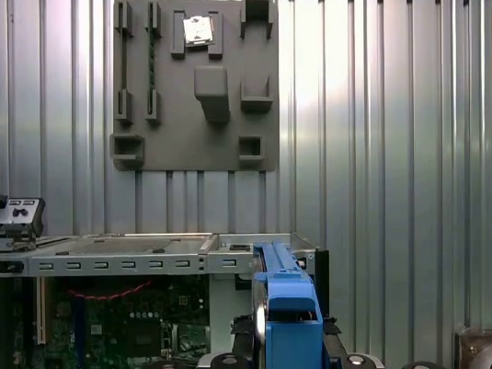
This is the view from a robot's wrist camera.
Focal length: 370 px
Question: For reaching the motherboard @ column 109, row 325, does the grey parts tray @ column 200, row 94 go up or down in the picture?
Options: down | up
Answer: down

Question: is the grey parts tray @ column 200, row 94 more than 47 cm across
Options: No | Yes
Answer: No

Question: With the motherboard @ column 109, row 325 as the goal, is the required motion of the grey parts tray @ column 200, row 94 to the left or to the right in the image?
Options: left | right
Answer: left

